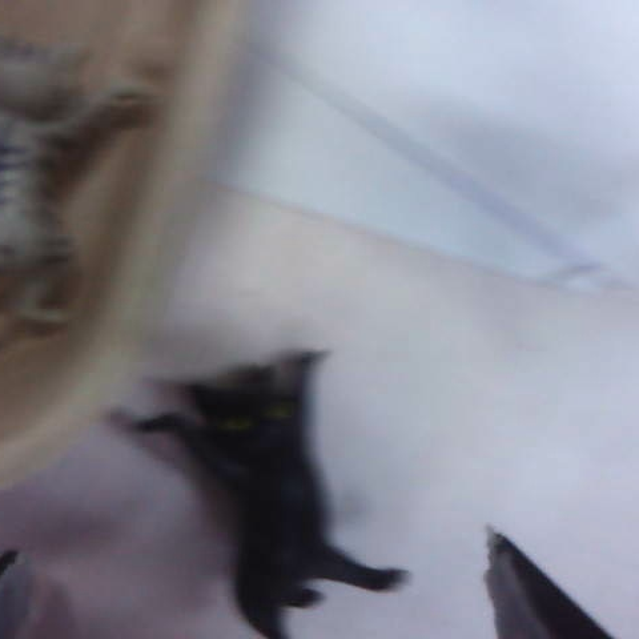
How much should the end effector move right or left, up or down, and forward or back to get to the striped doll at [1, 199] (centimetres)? 5.0cm left, then 4.4cm up, then 4.7cm forward
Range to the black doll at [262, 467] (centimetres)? ~12.8cm
